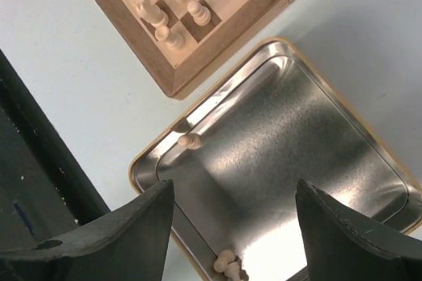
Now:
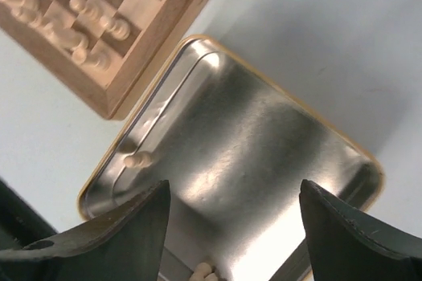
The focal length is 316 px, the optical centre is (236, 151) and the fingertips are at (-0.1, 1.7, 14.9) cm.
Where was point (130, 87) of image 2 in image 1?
[198, 72]
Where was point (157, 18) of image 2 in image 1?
[239, 13]
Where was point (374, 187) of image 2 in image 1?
[412, 217]
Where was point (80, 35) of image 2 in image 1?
[163, 13]
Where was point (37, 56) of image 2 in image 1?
[116, 24]
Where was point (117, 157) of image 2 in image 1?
[172, 135]
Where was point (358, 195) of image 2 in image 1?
[392, 221]
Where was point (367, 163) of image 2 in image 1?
[408, 192]
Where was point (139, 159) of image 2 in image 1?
[191, 140]
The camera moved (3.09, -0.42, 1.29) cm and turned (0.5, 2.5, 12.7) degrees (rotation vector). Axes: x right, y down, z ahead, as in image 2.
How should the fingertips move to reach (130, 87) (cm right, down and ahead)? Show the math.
Match in image 1: (198, 72)
Lens distortion: small
Corrected for the turn = (198, 72) rotated by (-0.5, -2.5, -12.7) degrees = (168, 86)
Shift in x = 168 − 130 = 38 px
Pixels from centre = 168 − 236 = -68 px
Depth = (focal length × move right − pixels from centre × move ahead) / shift = (316 × 3.09 − (-68) × 1.29) / 38 = (976.44 − (-87.72)) / 38 = 1064.16 / 38 = 28.0 cm
Right of the camera = (x − centre x) × depth / focal length = (130 − 236) × 28.0 / 316 = -9.4 cm
Down from the camera = (y − centre y) × depth / focal length = (87 − 151) × 28.0 / 316 = -5.7 cm
Offset = (right, down, depth) − fingertips = (-9.4, -5.7, 28.0) − (-0.1, 1.7, 14.9) = (-9.3, -7.4, 13.1) cm
Would closing now pinch that exact spot? no
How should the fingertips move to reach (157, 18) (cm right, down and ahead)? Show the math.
Match in image 1: (239, 13)
Lens distortion: small
Corrected for the turn = (239, 13) rotated by (-0.5, -2.5, -12.7) degrees = (195, 20)
Shift in x = 195 − 157 = 38 px
Pixels from centre = 195 − 236 = -41 px
Depth = (focal length × move right − pixels from centre × move ahead) / shift = (316 × 3.09 − (-41) × 1.29) / 38 = (976.44 − (-52.89)) / 38 = 1029.33 / 38 = 27.1 cm
Right of the camera = (x − centre x) × depth / focal length = (157 − 236) × 27.1 / 316 = -6.8 cm
Down from the camera = (y − centre y) × depth / focal length = (18 − 151) × 27.1 / 316 = -11.4 cm
Offset = (right, down, depth) − fingertips = (-6.8, -11.4, 27.1) − (-0.1, 1.7, 14.9) = (-6.7, -13.1, 12.2) cm
Would closing now pinch that exact spot? no
